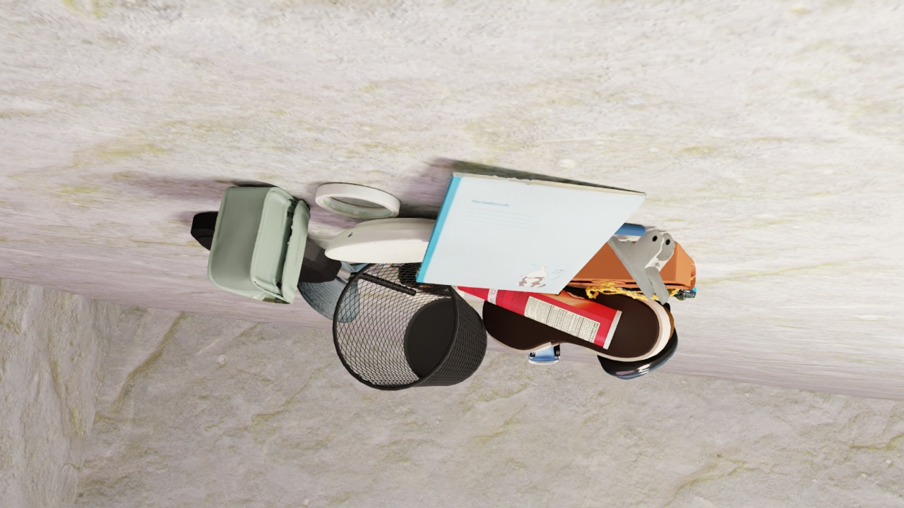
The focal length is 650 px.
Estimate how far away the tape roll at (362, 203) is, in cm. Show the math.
Opposite edges: (315, 194), (399, 209)
True size across the view ≈ 9.5 cm
Size in pixels = √((399 − 315)² + (209 − 194)²) = 85 px
Depth = focal length × true size / size in pixels = 650 × 9.5 / 85 = 72.6 cm
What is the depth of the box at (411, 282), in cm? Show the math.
Opposite edges: (387, 264), (454, 292)
True size across the view ≈ 13.2 cm
Size in pixels = √((454 − 387)² + (292 − 264)²) = 73 px
Depth = focal length × true size / size in pixels = 650 × 13.2 / 73 = 117.5 cm
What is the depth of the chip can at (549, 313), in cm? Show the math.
Opposite edges: (458, 287), (609, 344)
True size across the view ≈ 21.4 cm
Size in pixels = √((609 − 458)² + (344 − 287)²) = 161 px
Depth = focal length × true size / size in pixels = 650 × 21.4 / 161 = 86.4 cm
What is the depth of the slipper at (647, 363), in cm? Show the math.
Opposite edges: (604, 370), (673, 317)
True size across the view ≈ 13.3 cm
Size in pixels = √((673 − 604)² + (370 − 317)²) = 87 px
Depth = focal length × true size / size in pixels = 650 × 13.3 / 87 = 99.4 cm
